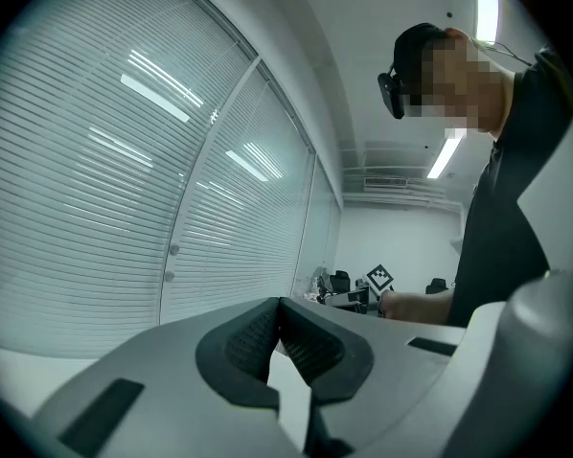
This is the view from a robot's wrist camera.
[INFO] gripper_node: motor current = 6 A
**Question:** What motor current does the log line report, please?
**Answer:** It reports 6 A.

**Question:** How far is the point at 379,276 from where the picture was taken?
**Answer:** 0.348 m.

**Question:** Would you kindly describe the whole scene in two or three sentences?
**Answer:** This is a wide-angle view inside a bright, white-walled room, with black gripper fingers in the foreground. A person in dark clothing and dark headgear stands on the right, with their face pixelated. Tall glass panels with blinds line the left side, and some dark items and a black-and-white patterned marker can be seen at the far end.

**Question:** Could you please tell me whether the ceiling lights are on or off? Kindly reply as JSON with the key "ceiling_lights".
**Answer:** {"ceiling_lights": "on"}

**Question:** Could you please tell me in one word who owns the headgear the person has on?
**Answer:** Unknown

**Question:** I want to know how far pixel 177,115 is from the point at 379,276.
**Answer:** 0.860 m.

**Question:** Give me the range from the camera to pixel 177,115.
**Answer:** 0.373 m.

